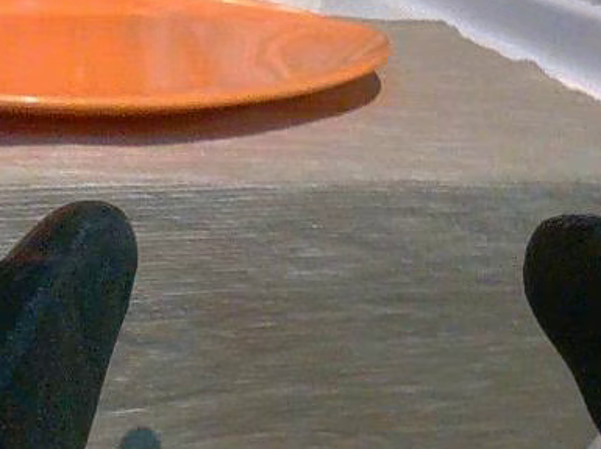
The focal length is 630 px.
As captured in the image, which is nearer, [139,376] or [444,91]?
[139,376]

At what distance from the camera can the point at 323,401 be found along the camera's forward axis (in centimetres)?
22.6

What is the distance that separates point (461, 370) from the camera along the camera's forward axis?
236 millimetres

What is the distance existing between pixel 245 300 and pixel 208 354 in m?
0.02

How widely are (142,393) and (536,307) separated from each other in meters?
0.14

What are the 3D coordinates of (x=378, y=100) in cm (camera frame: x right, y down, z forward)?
(3.0, -4.8, 24.3)

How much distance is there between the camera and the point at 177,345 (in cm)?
19.1

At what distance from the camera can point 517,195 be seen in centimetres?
19.8

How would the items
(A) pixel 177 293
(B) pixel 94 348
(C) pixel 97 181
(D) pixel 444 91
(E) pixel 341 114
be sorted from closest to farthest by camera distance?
1. (B) pixel 94 348
2. (C) pixel 97 181
3. (A) pixel 177 293
4. (E) pixel 341 114
5. (D) pixel 444 91

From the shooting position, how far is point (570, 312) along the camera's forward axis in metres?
0.10

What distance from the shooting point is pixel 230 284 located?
18.3cm

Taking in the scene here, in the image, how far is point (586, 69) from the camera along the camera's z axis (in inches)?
12.04

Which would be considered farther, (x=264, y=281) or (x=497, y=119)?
(x=497, y=119)

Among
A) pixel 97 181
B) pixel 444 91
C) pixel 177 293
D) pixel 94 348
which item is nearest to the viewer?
pixel 94 348

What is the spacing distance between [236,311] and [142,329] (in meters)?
0.03

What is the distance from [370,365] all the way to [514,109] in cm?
11.9

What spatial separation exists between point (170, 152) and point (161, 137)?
0.40 inches

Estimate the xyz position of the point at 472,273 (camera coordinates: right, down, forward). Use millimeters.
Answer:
(56, 16, 208)

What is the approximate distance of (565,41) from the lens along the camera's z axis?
1.070 feet

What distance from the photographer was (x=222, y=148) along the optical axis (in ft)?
0.60

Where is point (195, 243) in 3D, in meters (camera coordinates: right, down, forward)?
(-0.028, 0.005, 0.172)

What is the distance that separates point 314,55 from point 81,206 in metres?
0.18

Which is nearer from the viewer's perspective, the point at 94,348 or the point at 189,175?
the point at 94,348
